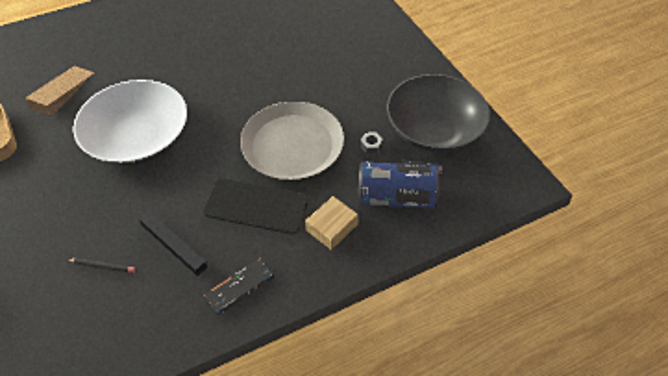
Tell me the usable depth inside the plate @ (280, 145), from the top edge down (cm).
1.5
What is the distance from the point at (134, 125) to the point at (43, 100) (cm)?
16.9
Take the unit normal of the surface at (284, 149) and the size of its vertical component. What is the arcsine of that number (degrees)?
90
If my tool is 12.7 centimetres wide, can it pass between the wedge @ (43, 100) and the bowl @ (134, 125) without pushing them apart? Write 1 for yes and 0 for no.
0
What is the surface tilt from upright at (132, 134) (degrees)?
90
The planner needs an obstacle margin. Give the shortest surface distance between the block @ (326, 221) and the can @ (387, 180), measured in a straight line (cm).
1.9
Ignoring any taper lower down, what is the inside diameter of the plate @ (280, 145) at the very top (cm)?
17.1
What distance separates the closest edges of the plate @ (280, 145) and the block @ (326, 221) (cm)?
5.6
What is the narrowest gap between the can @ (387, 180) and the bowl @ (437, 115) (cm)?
3.6
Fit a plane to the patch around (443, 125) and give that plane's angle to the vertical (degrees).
89
